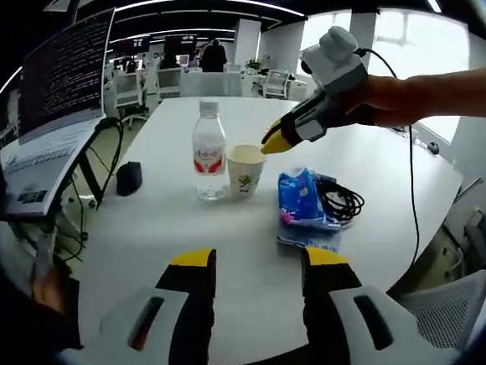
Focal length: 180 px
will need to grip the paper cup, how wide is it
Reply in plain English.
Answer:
The paper cup has a width of 2.3 inches.
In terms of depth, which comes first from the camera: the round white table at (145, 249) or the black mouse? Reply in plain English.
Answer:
For the round white table versus the black mouse, closer to the camera is the round white table.
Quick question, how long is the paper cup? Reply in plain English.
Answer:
At its longest, the paper cup measures roughly 3.9 inches.
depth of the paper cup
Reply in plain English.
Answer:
The paper cup has a depth from the camera of 11.4 inches.
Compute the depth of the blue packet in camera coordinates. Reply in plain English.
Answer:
The depth at the blue packet is 12.1 inches.
